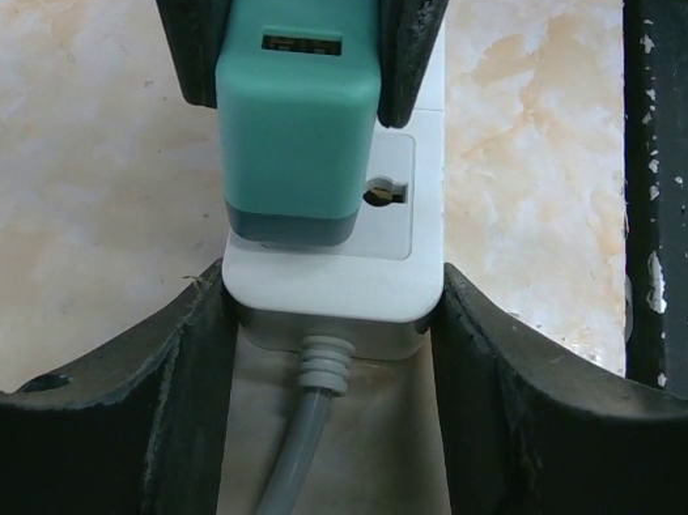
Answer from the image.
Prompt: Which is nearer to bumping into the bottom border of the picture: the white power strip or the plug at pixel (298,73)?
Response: the white power strip

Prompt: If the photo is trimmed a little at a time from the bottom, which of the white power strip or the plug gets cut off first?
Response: the white power strip

